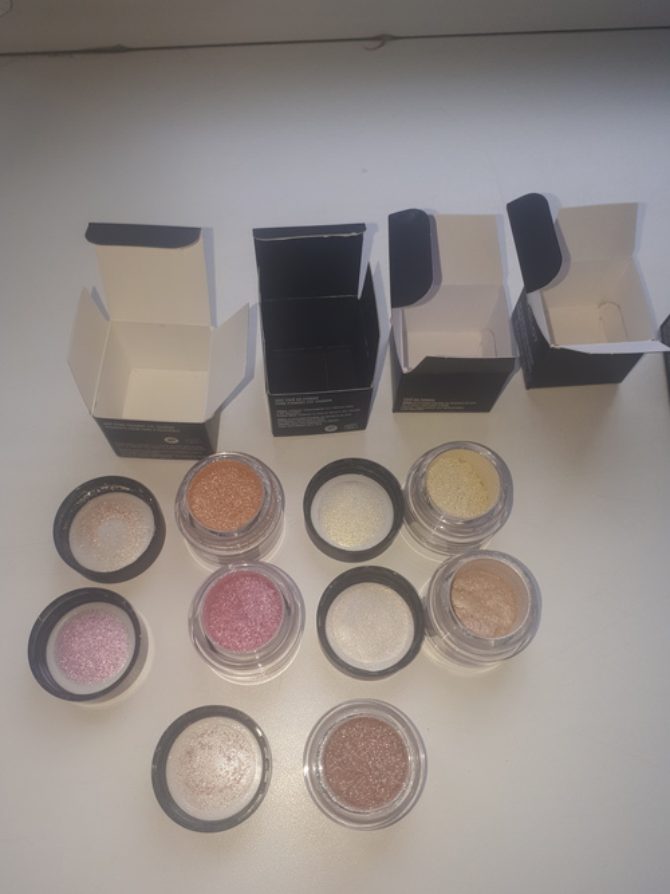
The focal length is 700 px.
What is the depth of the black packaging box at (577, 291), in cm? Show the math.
Edges: (535, 192), (535, 389)
Real span ≈ 7.4 cm
Span in the image = 389 - 192 = 197 px
Depth = focal length * real span / span in the image = 700 * 7.4 / 197 = 26.3 cm
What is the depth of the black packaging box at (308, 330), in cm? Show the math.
Edges: (312, 226), (328, 433)
Real span ≈ 7.5 cm
Span in the image = sqrt((328 - 312)^2 + (433 - 226)^2) = 208 px
Depth = focal length * real span / span in the image = 700 * 7.5 / 208 = 25.2 cm
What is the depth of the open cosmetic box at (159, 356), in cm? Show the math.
Edges: (159, 225), (159, 459)
Real span ≈ 8.4 cm
Span in the image = 459 - 225 = 234 px
Depth = focal length * real span / span in the image = 700 * 8.4 / 234 = 25.1 cm
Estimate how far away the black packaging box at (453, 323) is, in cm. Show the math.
Edges: (451, 215), (454, 413)
Real span ≈ 7.3 cm
Span in the image = sqrt((454 - 451)^2 + (413 - 215)^2) = 198 px
Depth = focal length * real span / span in the image = 700 * 7.3 / 198 = 25.8 cm
